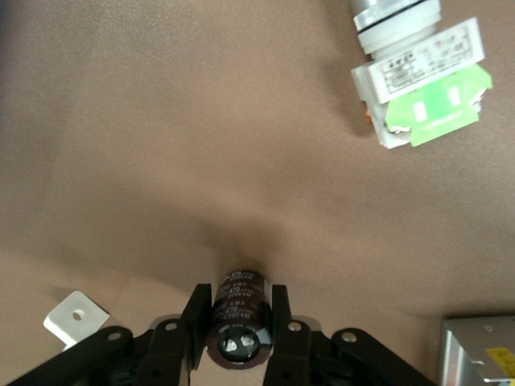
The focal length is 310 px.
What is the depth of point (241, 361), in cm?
13.7
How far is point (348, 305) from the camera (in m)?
0.175
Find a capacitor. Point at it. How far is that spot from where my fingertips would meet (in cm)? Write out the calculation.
Where the fingertips would meet: pixel (240, 314), depth ≈ 16.4 cm
Capacitor: pixel (238, 343), depth ≈ 13.4 cm
Ahead = object depth - fingertip depth = 13.4 - 16.4 = -3.0 cm
Right of the fingertips ≈ 0.1 cm
Down from the fingertips ≈ 0.2 cm
Distance = √(ahead² + right² + down²) = √((-3.0)² + 0.1² + 0.2²) = 3.0 cm
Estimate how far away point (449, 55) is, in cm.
9.9
